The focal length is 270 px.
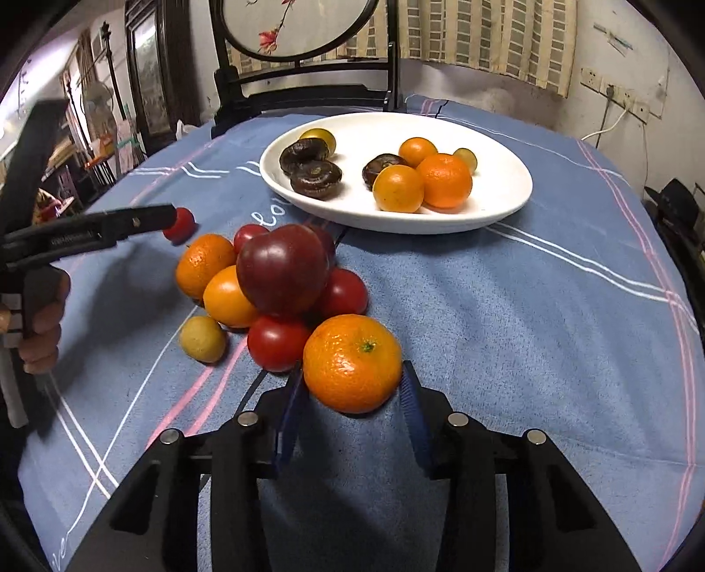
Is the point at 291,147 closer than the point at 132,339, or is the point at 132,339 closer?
the point at 132,339

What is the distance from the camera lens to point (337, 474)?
0.10 meters

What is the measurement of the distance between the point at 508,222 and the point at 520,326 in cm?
10.6

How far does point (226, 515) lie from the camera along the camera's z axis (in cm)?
3.9

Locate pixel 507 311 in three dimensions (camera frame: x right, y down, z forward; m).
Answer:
(0.092, 0.007, 0.144)

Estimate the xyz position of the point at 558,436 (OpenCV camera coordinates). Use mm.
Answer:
(104, 70, 95)

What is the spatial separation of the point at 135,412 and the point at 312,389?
11.9cm

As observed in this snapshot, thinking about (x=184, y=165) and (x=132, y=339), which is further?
(x=184, y=165)

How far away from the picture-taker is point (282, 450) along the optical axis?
66mm

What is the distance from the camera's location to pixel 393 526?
0.271 ft

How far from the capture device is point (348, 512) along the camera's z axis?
0.288 ft

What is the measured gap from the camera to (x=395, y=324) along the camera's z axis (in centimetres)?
14.4

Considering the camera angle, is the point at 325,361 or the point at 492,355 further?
the point at 492,355

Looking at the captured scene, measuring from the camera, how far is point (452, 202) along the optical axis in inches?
7.22

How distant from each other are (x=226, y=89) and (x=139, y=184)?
10.28 inches

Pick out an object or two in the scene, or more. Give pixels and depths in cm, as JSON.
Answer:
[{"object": "blue cloth", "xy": [506, 308], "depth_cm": 14.6}, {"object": "dark red plum", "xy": [282, 268], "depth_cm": 10.1}, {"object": "big orange mandarin", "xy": [352, 362], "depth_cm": 9.9}, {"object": "red tomato", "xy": [277, 343], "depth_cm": 11.6}]

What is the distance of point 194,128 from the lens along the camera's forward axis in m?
0.91

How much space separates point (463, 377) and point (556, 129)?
3.692 ft
